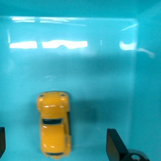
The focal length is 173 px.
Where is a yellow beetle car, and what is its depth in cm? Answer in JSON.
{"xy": [54, 124], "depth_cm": 24.6}
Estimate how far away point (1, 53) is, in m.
0.277
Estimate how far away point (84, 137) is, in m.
0.280
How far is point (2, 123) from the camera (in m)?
0.289
